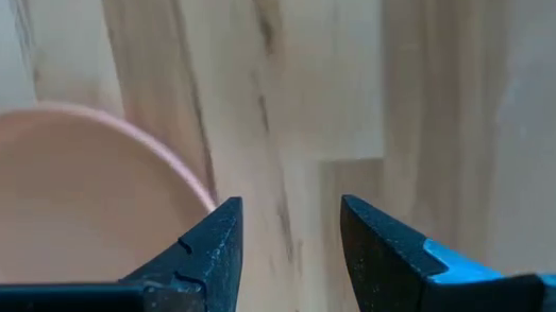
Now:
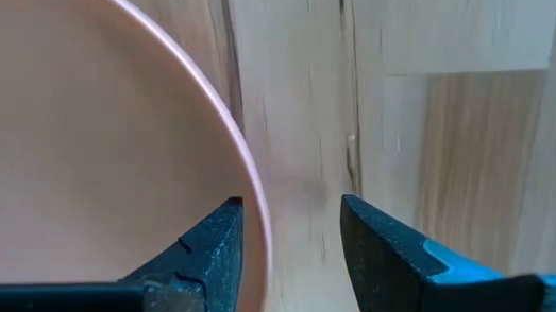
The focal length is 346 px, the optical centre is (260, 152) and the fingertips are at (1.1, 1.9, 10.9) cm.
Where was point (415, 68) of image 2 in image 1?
[312, 158]
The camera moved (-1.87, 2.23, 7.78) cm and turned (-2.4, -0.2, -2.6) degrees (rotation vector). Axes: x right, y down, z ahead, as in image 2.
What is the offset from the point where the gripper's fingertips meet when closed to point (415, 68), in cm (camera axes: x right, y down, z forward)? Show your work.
Match in image 1: (312, 158)
Lens distortion: small
With the camera's turn undone = (312, 158) rotated by (2.4, 0.2, 2.6) degrees = (313, 146)
Parallax in x = 313 - 415 = -102 px
Pixels from centre = 313 - 260 = 53 px
Depth = (focal length * move right - pixels from centre * move ahead) / parallax = (346 * (-1.87) - 53 * 7.78) / (-102) = (-647.02 - 412.34) / (-102) = -1059.36 / (-102) = 10.4 cm
Right of the camera = (x - centre x) * depth / focal length = (415 - 260) * 10.4 / 346 = 4.7 cm
Down from the camera = (y - centre y) * depth / focal length = (68 - 152) * 10.4 / 346 = -2.5 cm
Offset = (right, down, depth) - fingertips = (4.7, -2.5, 10.4) - (1.1, 1.9, 10.9) = (3.6, -4.4, -0.5) cm
Between the fingers? no
